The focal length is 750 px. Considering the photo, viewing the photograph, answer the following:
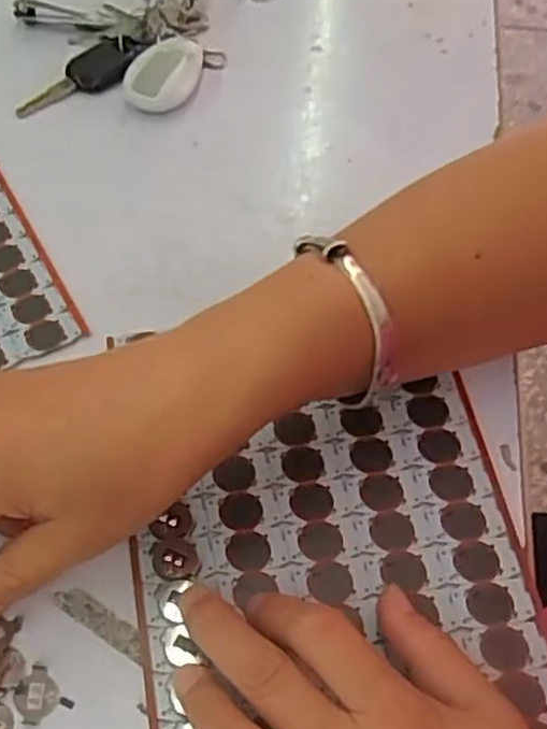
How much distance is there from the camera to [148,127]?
447mm

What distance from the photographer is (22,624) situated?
275mm

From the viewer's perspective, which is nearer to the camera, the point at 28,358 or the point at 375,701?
the point at 375,701

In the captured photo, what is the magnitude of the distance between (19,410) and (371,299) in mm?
127

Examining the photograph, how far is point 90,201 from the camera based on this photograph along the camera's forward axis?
1.344ft

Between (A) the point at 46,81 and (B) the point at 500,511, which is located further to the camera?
(A) the point at 46,81

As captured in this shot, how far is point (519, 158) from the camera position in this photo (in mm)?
310

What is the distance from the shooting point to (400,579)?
0.299 meters

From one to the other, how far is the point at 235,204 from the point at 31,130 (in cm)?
12.6

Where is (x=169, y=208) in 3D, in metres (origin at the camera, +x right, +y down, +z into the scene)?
(-0.056, -0.078, 0.411)

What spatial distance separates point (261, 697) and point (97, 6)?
1.422ft

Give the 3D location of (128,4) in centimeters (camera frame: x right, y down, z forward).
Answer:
(-9.2, -21.5, 50.5)

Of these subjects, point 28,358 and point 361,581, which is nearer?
point 361,581

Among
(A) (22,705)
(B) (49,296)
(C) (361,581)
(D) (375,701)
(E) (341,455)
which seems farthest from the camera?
(B) (49,296)

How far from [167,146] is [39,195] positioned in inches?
3.02

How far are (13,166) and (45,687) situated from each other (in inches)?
11.04

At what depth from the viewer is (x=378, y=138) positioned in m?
0.450

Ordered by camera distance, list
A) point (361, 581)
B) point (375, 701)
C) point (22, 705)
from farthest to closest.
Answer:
point (361, 581)
point (22, 705)
point (375, 701)

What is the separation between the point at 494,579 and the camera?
30.1 centimetres

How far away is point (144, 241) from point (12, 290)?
0.071 metres

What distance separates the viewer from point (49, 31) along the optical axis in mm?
491

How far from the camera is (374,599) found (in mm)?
292

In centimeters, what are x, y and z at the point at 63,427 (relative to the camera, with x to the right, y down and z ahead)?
(-6.7, 2.0, 23.6)
